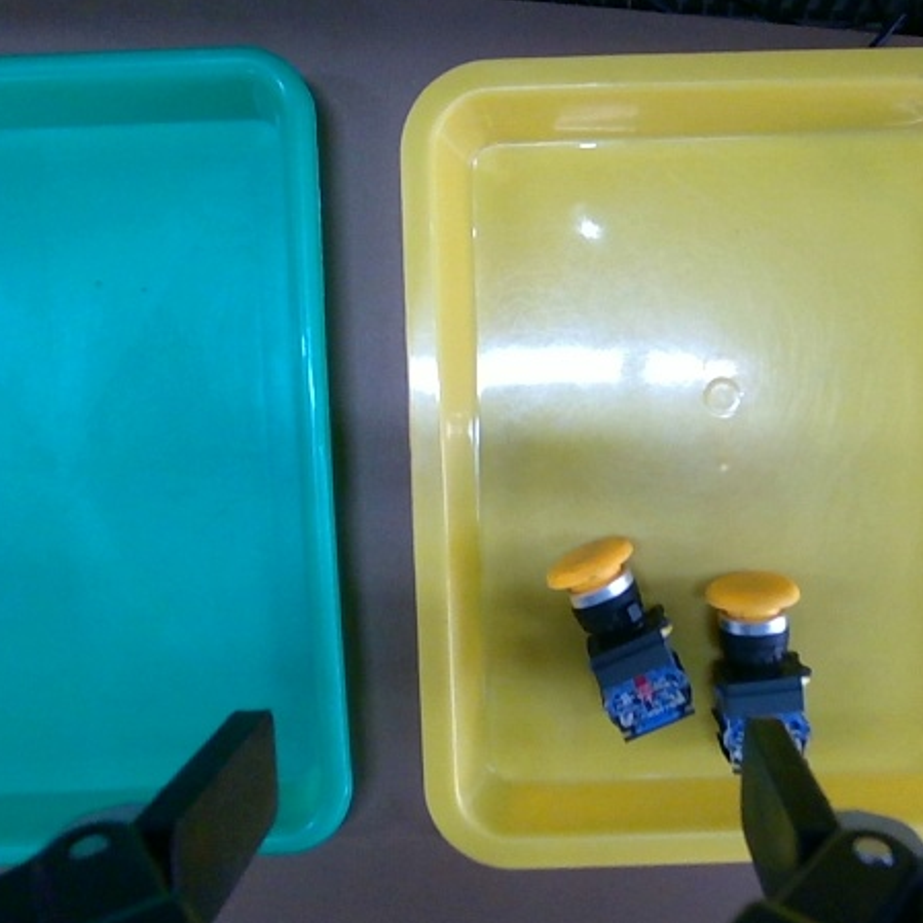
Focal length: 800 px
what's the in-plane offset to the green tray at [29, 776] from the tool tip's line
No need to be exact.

Translate 23 cm to the left and 11 cm down.

